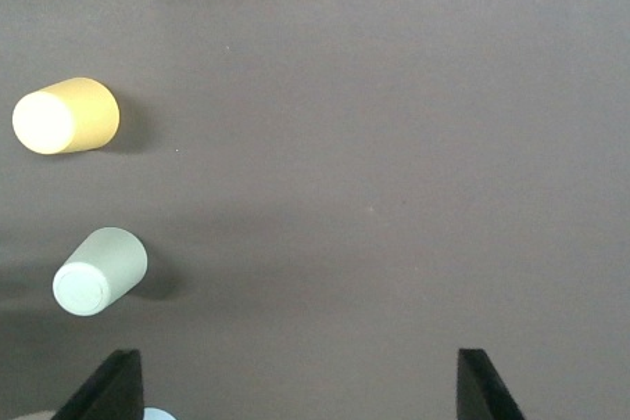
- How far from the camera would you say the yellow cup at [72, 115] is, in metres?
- 0.488 metres
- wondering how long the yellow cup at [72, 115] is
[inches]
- 4.1 inches
